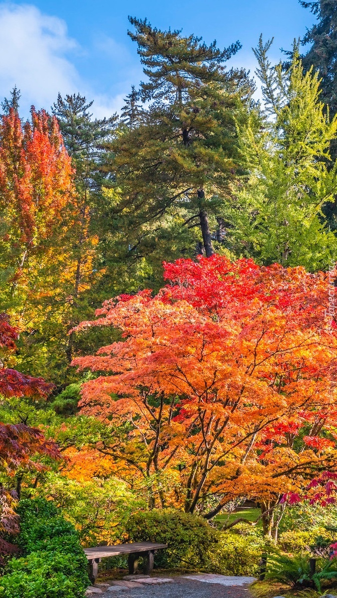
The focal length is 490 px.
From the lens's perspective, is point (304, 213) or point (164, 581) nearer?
point (164, 581)

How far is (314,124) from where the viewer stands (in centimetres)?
1377

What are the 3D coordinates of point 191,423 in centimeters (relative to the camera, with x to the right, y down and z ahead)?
(41, 221, 873)

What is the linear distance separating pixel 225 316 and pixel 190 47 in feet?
42.6

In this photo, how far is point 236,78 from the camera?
61.1 feet

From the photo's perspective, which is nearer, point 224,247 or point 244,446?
point 244,446

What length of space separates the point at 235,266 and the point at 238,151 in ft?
20.7

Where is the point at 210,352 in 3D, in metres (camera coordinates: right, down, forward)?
(0.58, 0.73, 6.77)

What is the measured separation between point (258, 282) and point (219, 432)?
346cm

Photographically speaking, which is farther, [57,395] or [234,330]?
[57,395]

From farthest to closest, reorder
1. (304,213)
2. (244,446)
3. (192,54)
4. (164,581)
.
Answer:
(192,54)
(304,213)
(244,446)
(164,581)

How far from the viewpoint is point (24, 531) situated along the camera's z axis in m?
5.10

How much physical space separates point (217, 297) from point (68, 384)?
646 cm

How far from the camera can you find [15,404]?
7.42m

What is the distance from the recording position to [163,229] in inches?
738

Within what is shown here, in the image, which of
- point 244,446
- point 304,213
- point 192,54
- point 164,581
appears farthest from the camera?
point 192,54

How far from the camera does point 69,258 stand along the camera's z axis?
16.2 metres

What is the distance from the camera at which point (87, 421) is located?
851 cm

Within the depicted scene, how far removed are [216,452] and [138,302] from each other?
288cm

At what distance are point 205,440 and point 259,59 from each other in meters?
12.0

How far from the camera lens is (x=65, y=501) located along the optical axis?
723 cm

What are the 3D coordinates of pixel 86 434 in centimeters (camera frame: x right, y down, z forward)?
(-140, 231, 834)

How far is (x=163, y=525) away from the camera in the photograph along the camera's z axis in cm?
692
